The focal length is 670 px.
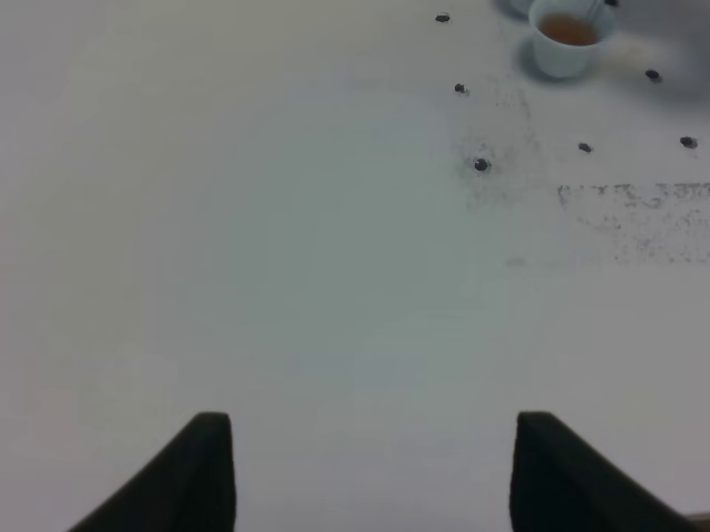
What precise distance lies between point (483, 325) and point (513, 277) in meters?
0.03

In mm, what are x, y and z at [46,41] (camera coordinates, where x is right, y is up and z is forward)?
(-201, 146, 432)

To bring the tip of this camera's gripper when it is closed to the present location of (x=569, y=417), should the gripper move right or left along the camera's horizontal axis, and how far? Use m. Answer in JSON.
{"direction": "right", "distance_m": 0.087}

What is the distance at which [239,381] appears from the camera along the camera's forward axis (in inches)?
11.73

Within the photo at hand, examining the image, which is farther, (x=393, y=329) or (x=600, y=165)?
(x=600, y=165)

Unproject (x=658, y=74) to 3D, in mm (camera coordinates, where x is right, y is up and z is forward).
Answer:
(189, 125, 433)

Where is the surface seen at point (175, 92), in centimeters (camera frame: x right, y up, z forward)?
(-11.2, 10.7, 40.8)

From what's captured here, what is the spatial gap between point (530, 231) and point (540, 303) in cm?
4.5

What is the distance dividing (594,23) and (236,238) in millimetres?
256

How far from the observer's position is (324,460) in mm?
279

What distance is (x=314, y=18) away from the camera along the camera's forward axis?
45.7cm

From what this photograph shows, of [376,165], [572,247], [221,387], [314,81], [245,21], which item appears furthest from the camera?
[245,21]

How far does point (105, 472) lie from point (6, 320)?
0.09 m

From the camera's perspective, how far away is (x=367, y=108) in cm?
40.7

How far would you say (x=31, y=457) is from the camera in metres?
0.28

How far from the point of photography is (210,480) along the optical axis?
3.84 inches

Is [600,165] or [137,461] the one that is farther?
[600,165]

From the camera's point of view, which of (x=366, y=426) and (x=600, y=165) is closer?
(x=366, y=426)

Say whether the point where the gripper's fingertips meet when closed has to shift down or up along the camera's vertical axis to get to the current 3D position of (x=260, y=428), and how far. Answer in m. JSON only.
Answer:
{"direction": "down", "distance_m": 0.037}

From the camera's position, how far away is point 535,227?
14.01 inches

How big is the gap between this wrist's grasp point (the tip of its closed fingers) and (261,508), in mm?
161

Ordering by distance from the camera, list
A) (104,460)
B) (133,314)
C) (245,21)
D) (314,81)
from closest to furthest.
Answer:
1. (104,460)
2. (133,314)
3. (314,81)
4. (245,21)

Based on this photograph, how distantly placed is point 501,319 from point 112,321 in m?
0.18

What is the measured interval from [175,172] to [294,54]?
4.76 inches

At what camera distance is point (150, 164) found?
14.69 inches

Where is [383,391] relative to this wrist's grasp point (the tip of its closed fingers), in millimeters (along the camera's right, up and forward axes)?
(6, -24, 174)

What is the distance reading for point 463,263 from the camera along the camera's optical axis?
34.0 centimetres
